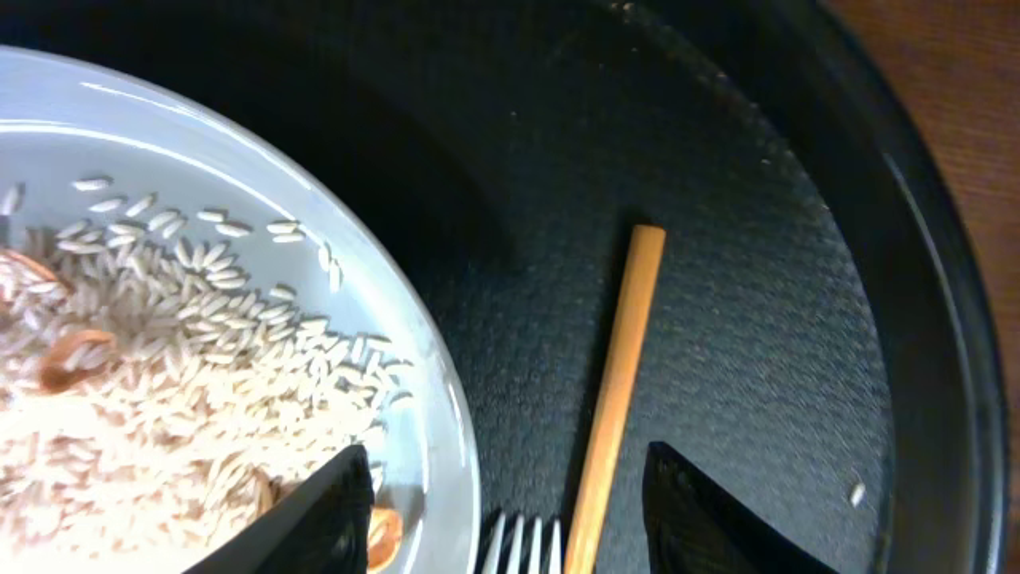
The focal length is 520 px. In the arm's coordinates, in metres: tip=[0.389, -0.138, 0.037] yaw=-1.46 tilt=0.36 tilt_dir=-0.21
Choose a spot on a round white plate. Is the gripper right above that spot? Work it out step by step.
Round white plate: at (90, 121)
Spot straight below the gripper: (488, 400)
Error right in the image ~ -0.083 m
Error up in the image ~ 0.065 m
Image right, in the arm's axes = (cos(yaw), sin(yaw)) = (cos(-1.46), sin(-1.46)) = (0.111, -0.994)
Image up, in the arm's axes = (-sin(yaw), cos(yaw)) = (0.994, 0.111)
Move = error right * image right + error up * image up = -0.083 * (0.111, -0.994) + 0.065 * (0.994, 0.111) = (0.055, 0.090) m
Target = tip + move = (0.389, -0.138) + (0.055, 0.090) = (0.444, -0.048) m
Distance to move = sqrt(0.055**2 + 0.090**2) = 0.105 m
Lined up (within 0.02 m)? 0.105 >= 0.02, so no
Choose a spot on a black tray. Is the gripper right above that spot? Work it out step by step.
Black tray: at (512, 126)
Spot straight below the gripper: (488, 400)
Error right in the image ~ 0.005 m
Error up in the image ~ 0.069 m
Image right, in the arm's axes = (cos(yaw), sin(yaw)) = (cos(-1.46), sin(-1.46)) = (0.111, -0.994)
Image up, in the arm's axes = (-sin(yaw), cos(yaw)) = (0.994, 0.111)
Move = error right * image right + error up * image up = 0.005 * (0.111, -0.994) + 0.069 * (0.994, 0.111) = (0.069, 0.003) m
Target = tip + move = (0.389, -0.138) + (0.069, 0.003) = (0.458, -0.135) m
Distance to move = sqrt(0.069**2 + 0.003**2) = 0.069 m
Lined up (within 0.02 m)? 0.069 >= 0.02, so no
